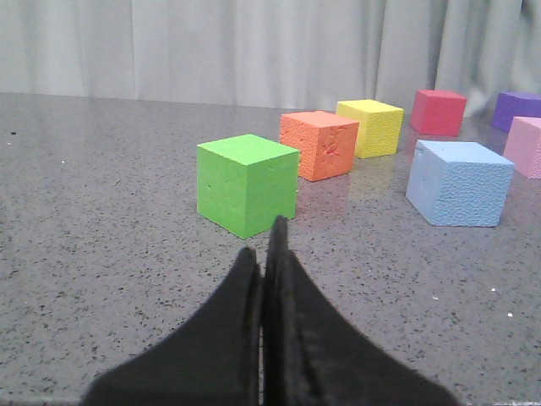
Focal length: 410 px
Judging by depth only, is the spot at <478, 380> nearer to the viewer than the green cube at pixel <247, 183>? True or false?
True.

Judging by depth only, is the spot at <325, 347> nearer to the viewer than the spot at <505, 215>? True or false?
True.

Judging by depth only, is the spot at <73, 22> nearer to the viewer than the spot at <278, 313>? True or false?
False.

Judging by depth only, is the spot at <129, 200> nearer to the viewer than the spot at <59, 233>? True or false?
False.

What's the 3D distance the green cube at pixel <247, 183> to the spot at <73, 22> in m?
~0.594 metres.

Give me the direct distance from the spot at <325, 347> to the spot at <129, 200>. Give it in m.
~0.332 metres.

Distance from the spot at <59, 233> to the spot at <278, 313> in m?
~0.274 metres.

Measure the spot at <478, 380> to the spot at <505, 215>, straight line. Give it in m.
~0.226 metres.

